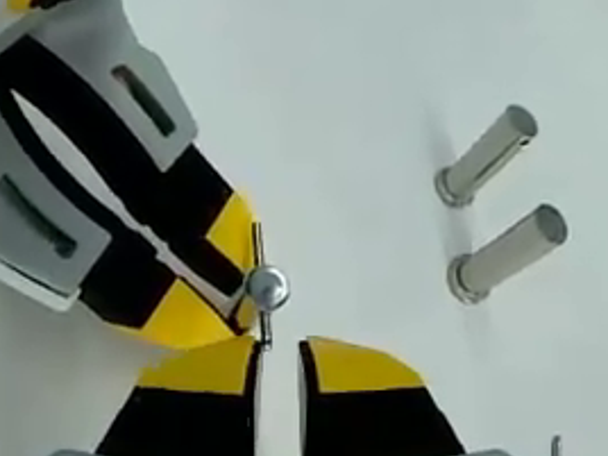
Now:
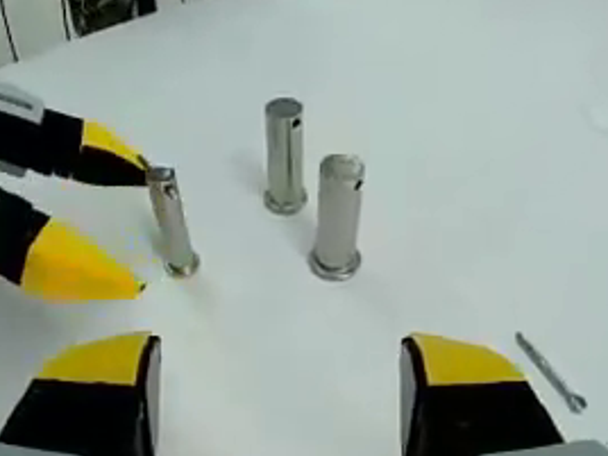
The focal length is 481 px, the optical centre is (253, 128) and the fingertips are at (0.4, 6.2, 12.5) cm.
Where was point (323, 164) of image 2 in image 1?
[538, 208]
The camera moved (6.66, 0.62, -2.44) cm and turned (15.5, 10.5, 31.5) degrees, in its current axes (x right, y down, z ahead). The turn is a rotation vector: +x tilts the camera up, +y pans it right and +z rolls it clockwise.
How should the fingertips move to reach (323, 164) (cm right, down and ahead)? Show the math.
Same point in image 1: (538, 208)
Lens distortion: too large to triangulate
Depth ~ 20.5 cm
Right of the camera = (x - centre x) * depth / focal length = (323 - 253) * 20.5 / 481 = 3.0 cm
Down from the camera = (y - centre y) * depth / focal length = (164 - 128) * 20.5 / 481 = 1.5 cm
From the fingertips = (right, down, depth) - fingertips = (3.0, 1.5, 20.5) - (0.4, 6.2, 12.5) = (2.6, -4.7, 8.0) cm
Between the fingers? no
